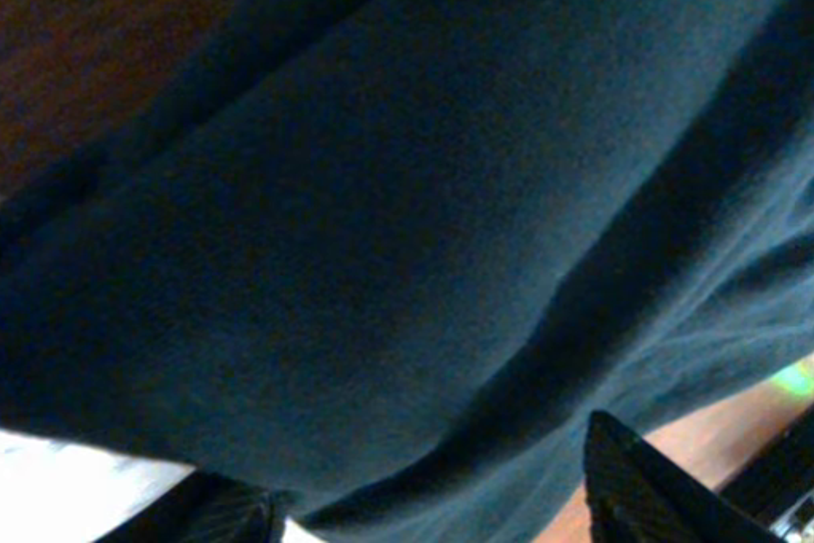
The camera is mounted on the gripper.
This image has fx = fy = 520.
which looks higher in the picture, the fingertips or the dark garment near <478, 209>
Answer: the dark garment near <478, 209>
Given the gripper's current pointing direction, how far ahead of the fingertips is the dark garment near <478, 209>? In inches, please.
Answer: 0.3
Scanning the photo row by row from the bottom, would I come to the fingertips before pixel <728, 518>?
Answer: no
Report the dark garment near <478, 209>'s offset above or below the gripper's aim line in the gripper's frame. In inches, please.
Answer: up by 1.7
